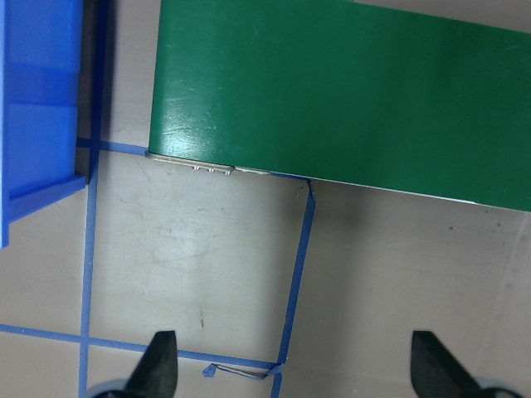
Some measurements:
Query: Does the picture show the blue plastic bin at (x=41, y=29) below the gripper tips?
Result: no
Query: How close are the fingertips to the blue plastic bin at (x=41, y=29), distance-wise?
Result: 0.32 meters
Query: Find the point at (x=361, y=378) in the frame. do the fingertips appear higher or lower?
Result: higher
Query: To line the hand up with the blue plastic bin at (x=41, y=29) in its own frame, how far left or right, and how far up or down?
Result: left by 0.20 meters; up by 0.18 meters
